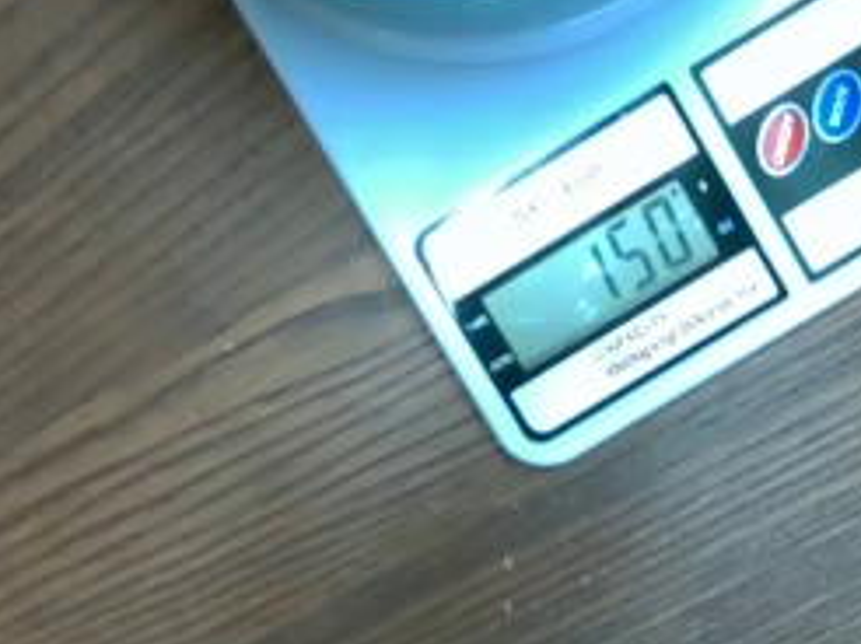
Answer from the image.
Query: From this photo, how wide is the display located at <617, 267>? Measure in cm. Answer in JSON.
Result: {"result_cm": 2}
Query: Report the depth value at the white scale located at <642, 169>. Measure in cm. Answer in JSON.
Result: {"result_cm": 26}
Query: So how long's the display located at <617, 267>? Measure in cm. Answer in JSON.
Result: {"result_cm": 5}
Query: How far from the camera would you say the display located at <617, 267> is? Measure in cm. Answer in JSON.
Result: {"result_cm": 26}
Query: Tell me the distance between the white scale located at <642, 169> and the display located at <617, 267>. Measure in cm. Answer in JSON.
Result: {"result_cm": 2}
